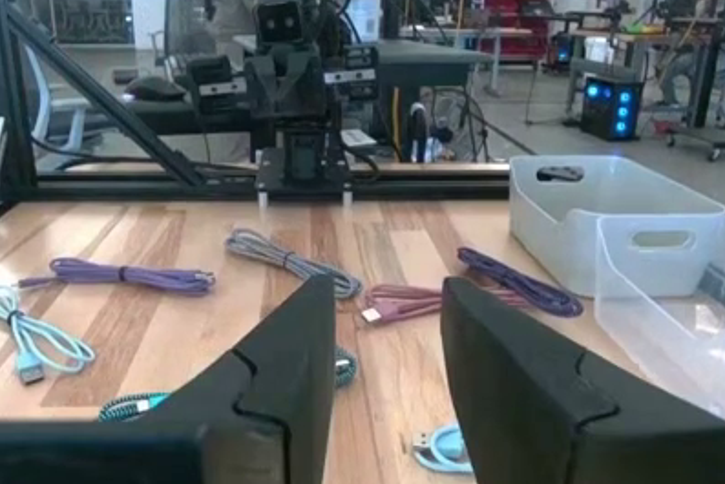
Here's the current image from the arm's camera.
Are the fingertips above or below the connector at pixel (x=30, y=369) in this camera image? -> The fingertips appear above the connector at pixel (x=30, y=369) in the camera image.
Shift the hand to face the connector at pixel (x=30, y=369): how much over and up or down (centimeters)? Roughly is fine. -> Roughly 22 cm left and 19 cm down.
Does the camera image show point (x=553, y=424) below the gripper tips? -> Yes.
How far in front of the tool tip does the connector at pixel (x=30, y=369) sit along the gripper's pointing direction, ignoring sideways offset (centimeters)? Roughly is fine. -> Roughly 25 cm.
